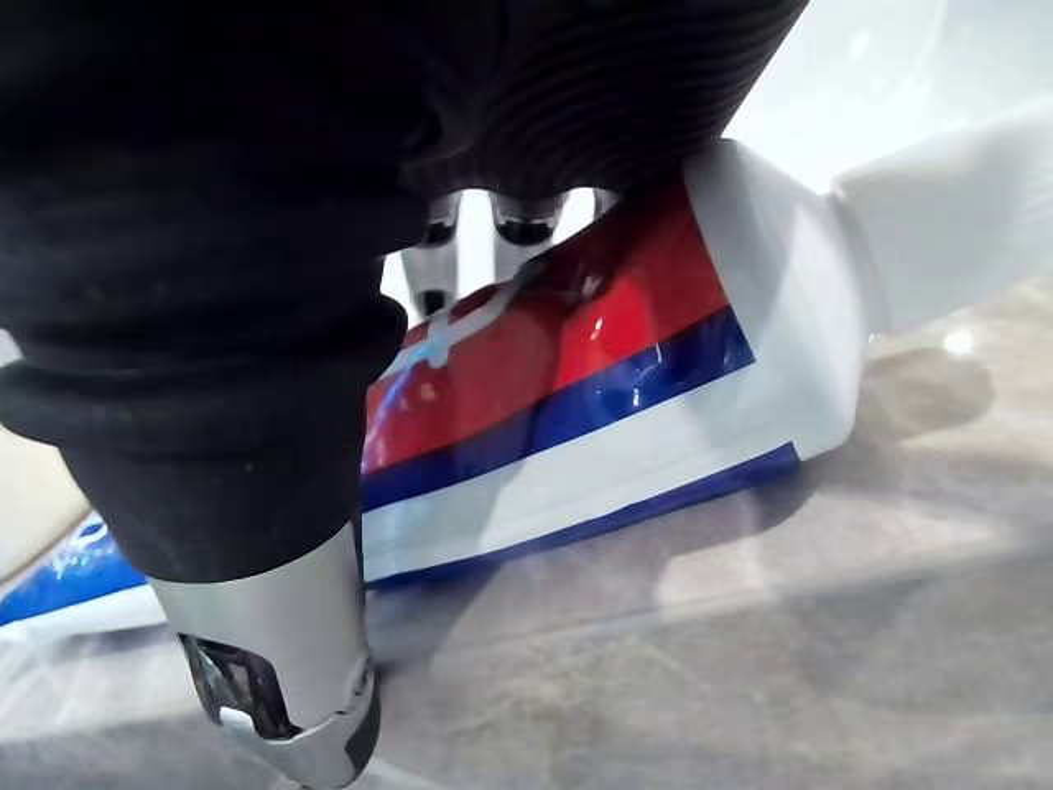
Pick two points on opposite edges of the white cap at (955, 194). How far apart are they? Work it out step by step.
Actual size: about 2.3 cm
Edges: (936, 139), (990, 294)
Apparent size = sqrt((990 - 936)^2 + (294 - 139)^2) = 164 px
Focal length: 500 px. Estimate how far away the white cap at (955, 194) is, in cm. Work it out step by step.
Distance = focal length * actual size / apparent size = 500 * 2.3 / 164 = 7.0 cm
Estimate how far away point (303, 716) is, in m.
0.072
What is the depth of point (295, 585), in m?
0.064
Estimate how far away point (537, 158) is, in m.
0.063
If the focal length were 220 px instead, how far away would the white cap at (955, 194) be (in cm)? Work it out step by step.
Distance = focal length * actual size / apparent size = 220 * 2.3 / 164 = 3.1 cm
